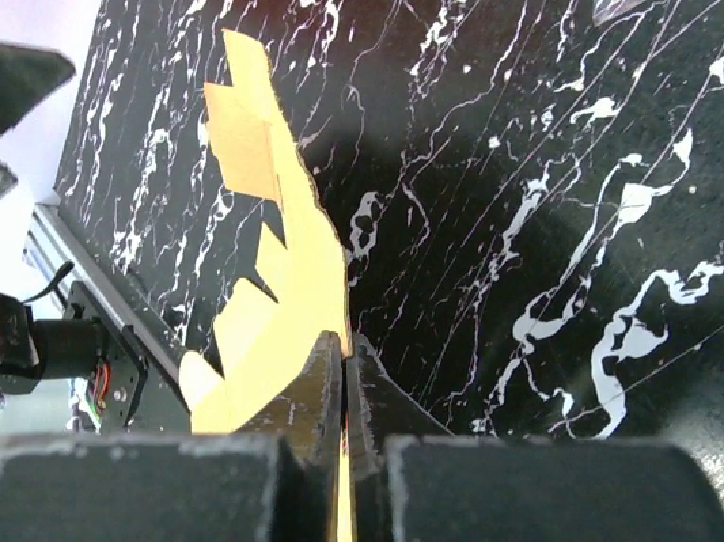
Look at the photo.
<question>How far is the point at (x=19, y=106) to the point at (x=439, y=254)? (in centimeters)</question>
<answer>Taking depth into account, the point at (x=19, y=106) and the point at (x=439, y=254) are 25.5 centimeters apart.</answer>
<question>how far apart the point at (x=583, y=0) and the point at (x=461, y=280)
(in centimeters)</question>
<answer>In the real scene, the point at (x=583, y=0) and the point at (x=461, y=280) are separated by 15.2 centimeters, point to point.</answer>
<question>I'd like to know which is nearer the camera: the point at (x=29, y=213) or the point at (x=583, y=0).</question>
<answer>Looking at the point at (x=29, y=213) and the point at (x=583, y=0), the camera sits closer to the point at (x=583, y=0).</answer>
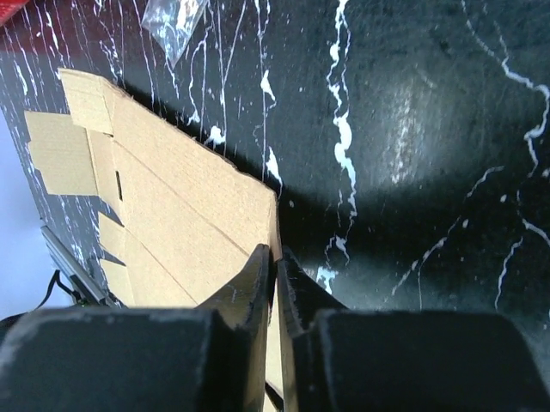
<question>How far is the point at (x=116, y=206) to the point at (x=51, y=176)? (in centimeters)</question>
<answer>Taking depth into account, the point at (x=116, y=206) and the point at (x=51, y=176) are 7.1 centimeters apart.</answer>
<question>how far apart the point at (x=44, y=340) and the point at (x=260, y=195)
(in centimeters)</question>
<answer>In the real scene, the point at (x=44, y=340) and the point at (x=260, y=195) are separated by 12.8 centimeters, point to point.</answer>
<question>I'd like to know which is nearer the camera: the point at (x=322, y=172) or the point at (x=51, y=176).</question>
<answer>Looking at the point at (x=322, y=172) and the point at (x=51, y=176), the camera sits closer to the point at (x=322, y=172).</answer>
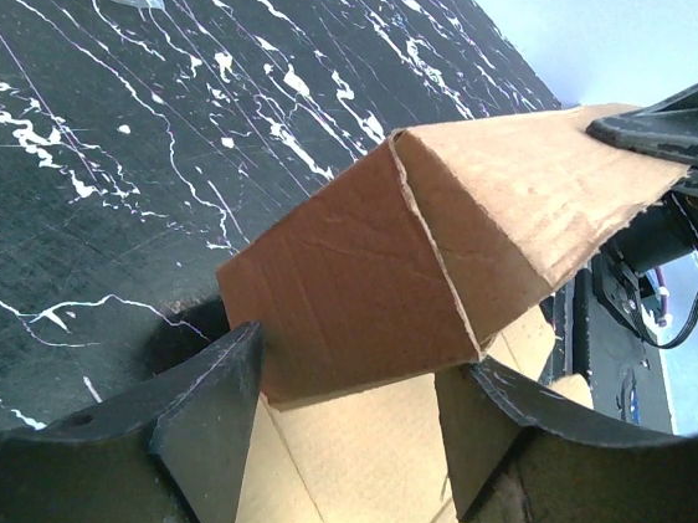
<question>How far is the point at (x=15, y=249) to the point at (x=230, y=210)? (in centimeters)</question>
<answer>Taking depth into account, the point at (x=15, y=249) and the point at (x=230, y=210) are 8.6 centimeters apart.</answer>
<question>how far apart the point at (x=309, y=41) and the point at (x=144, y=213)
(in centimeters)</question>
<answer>In the real scene, the point at (x=309, y=41) and the point at (x=144, y=213) are separated by 19.2 centimeters, point to point.</answer>
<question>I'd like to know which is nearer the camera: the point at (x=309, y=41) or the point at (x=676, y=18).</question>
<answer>Looking at the point at (x=309, y=41) and the point at (x=676, y=18), the camera sits closer to the point at (x=309, y=41).</answer>
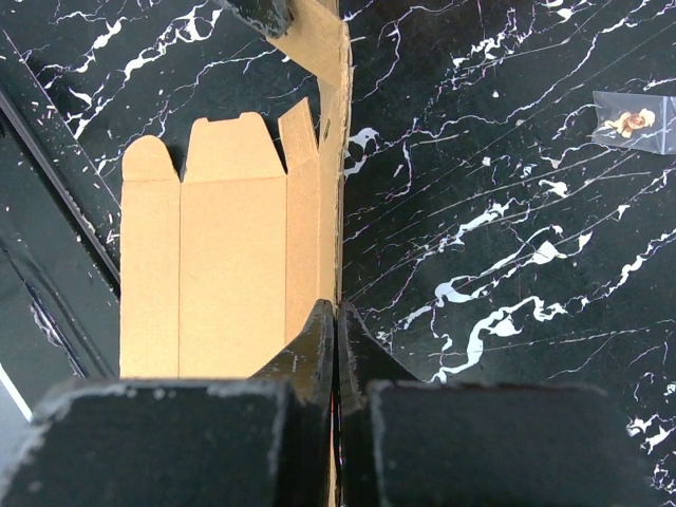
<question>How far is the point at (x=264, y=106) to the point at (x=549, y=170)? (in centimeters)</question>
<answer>Taking depth into account, the point at (x=264, y=106) and the point at (x=549, y=170) are 21.9 centimeters apart.</answer>
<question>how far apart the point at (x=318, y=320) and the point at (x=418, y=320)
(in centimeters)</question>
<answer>In the real scene, the point at (x=318, y=320) and the point at (x=418, y=320) are separated by 20.7 centimeters, point to point.</answer>
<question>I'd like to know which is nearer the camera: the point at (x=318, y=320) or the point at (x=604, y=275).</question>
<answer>Looking at the point at (x=318, y=320) and the point at (x=604, y=275), the camera sits closer to the point at (x=318, y=320).</answer>
